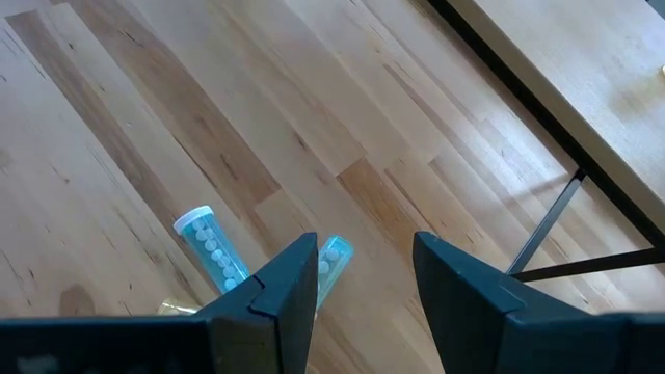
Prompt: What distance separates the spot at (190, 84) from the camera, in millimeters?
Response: 285

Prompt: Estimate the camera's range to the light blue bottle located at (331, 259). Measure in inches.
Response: 10.1

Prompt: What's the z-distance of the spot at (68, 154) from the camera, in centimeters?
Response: 23.4

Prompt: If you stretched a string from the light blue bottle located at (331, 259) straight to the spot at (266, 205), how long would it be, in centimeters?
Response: 6.7

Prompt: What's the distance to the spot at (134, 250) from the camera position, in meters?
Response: 0.225

